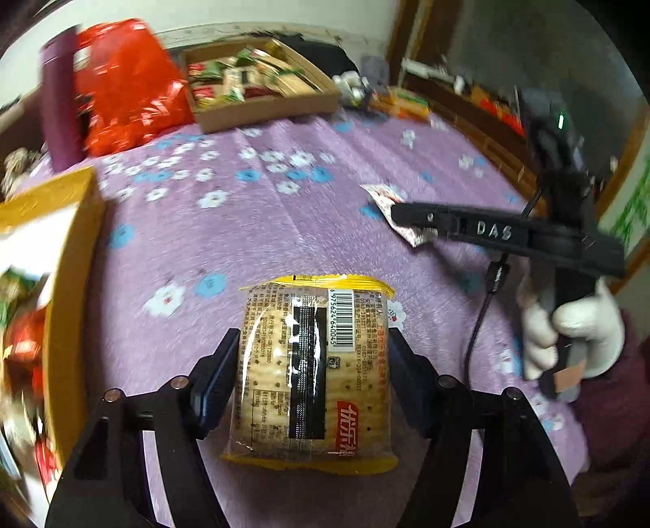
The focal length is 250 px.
Comparing how far point (427, 161) and point (194, 213) are from the camera, the nearer is point (194, 213).
Comparing how far point (397, 175) and point (113, 351) are from the camera, the nearer is point (113, 351).
Comparing how far point (364, 302) and point (358, 163) are from the camera, the nearer is point (364, 302).
Going straight from point (427, 161) to point (113, 351) covers 40 cm.
The camera is separated from point (108, 175) by 20 cm.
Straight-line distance, point (194, 213) to point (364, 302): 15 cm.
The estimated distance from point (397, 175) to point (358, 163) is 5 cm.
